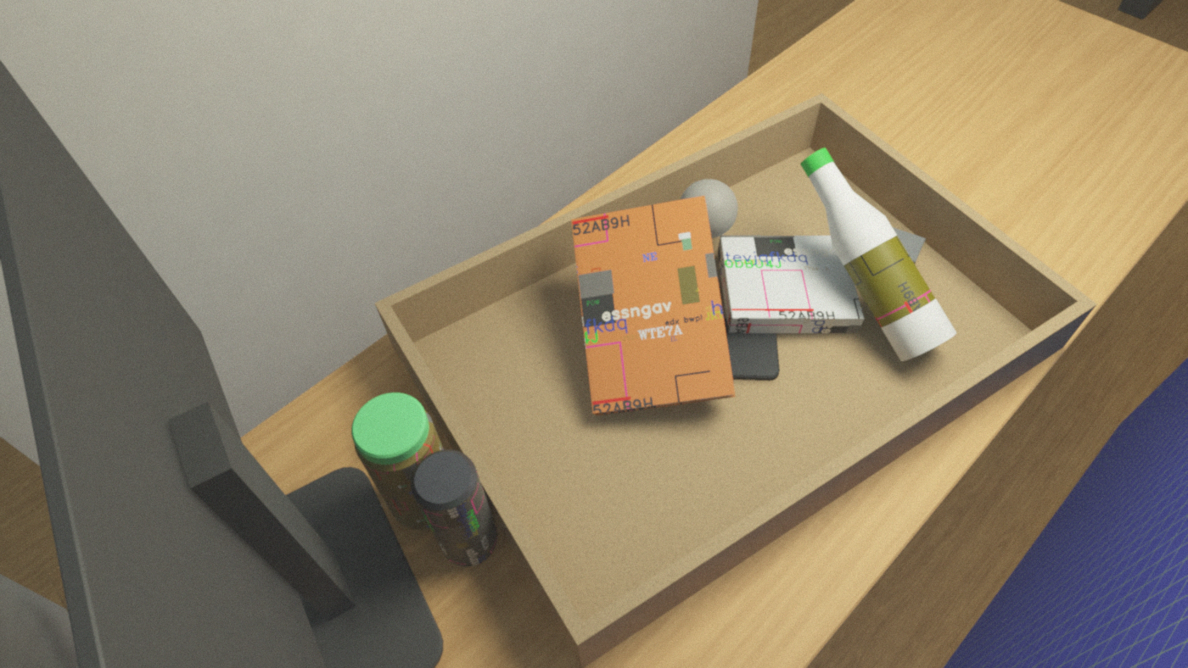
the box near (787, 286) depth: 85.5 cm.
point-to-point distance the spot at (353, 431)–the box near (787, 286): 47.5 cm.
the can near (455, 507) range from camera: 61.8 cm.
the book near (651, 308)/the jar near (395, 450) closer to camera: The jar.
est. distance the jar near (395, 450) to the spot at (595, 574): 21.8 cm.
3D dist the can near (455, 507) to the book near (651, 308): 28.9 cm.
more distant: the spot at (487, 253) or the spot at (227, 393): The spot at (227, 393).
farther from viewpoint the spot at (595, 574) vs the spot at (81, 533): The spot at (595, 574).
